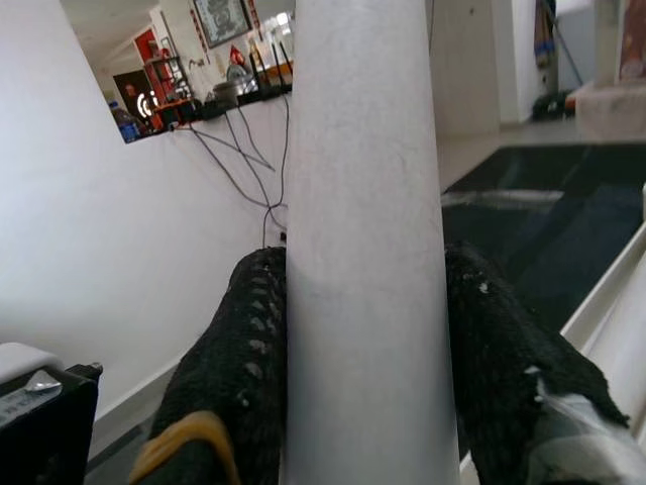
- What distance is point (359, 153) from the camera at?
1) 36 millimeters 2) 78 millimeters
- 2) 78 millimeters
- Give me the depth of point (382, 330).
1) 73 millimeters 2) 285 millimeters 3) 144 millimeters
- 1) 73 millimeters
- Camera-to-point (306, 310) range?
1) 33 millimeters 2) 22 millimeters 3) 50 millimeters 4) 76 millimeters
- 4) 76 millimeters
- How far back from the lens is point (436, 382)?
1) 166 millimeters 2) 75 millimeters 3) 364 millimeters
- 2) 75 millimeters
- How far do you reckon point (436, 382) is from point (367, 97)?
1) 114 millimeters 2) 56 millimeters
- 2) 56 millimeters
